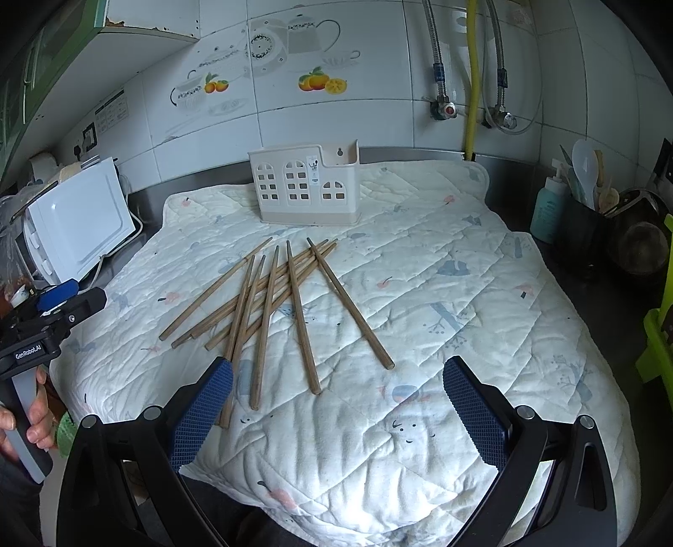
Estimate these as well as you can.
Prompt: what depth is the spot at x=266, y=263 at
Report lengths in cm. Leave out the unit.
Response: 35.4

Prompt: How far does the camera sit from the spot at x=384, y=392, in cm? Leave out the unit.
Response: 18.8

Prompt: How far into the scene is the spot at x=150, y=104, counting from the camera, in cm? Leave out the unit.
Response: 41.4

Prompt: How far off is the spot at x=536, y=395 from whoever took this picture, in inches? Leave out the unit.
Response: 6.2

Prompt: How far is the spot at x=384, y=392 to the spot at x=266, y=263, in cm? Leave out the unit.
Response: 24.3

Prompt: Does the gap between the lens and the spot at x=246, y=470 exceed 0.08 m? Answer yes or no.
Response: yes

